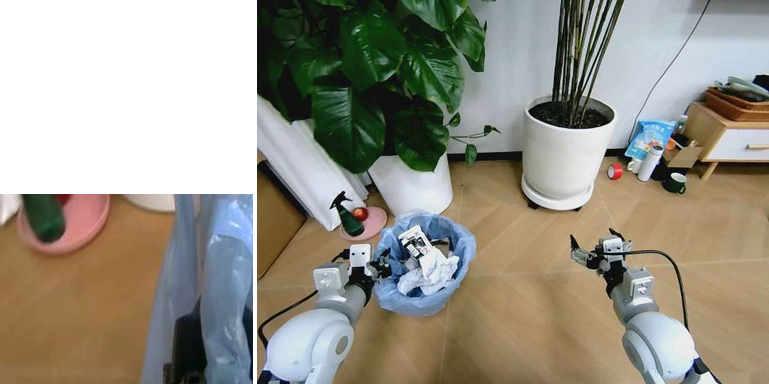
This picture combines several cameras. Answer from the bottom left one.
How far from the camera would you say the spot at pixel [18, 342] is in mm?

614

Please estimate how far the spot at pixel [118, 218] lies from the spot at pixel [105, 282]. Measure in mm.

146

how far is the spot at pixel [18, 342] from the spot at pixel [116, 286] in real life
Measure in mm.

193

